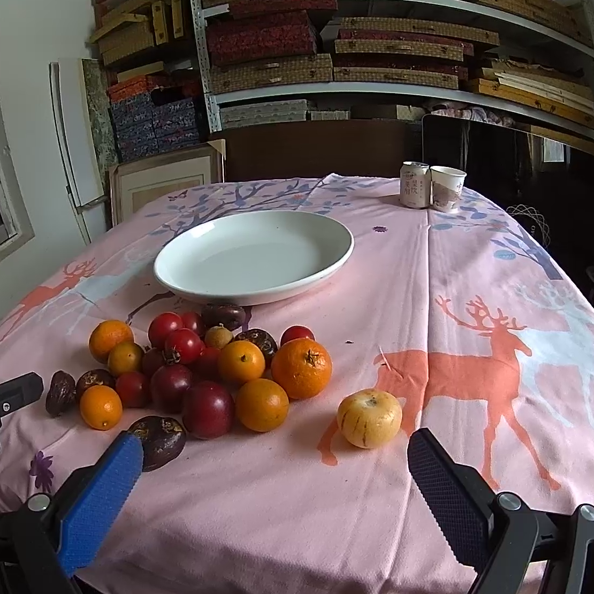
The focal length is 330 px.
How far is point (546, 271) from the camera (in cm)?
34.8
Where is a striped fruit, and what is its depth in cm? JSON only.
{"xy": [370, 418], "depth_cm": 19.5}
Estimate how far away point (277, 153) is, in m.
1.291
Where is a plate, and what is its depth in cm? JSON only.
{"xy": [253, 257], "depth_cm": 45.0}
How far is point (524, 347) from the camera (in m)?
0.258
